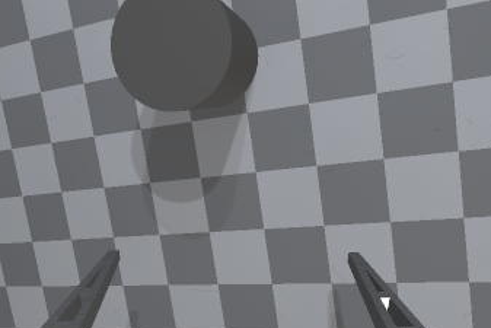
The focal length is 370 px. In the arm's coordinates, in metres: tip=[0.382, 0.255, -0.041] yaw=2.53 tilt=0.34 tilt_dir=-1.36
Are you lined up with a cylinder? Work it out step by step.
Cylinder: pixel (181, 47)
Going straight down, the gripper lands at: (253, 222)
Offset right in the picture ≈ -0.017 m
Offset up in the picture ≈ 0.081 m
Picture right, in the arm's axes = (cos(yaw), sin(yaw)) = (cos(2.53), sin(2.53)) = (-0.819, 0.574)
Picture up, in the arm's axes = (-sin(yaw), cos(yaw)) = (-0.574, -0.819)
Move = offset right × picture right + offset up × picture up = -0.017 × (-0.819, 0.574) + 0.081 × (-0.574, -0.819) = (-0.033, -0.076) m
Goal = tip + move = (0.382, 0.255) + (-0.033, -0.076) = (0.349, 0.179) m
Distance to move = √((-0.033)² + (-0.076)²) = 0.083 m
Lined up (within 0.02 m)? 0.083 ≥ 0.02, so no
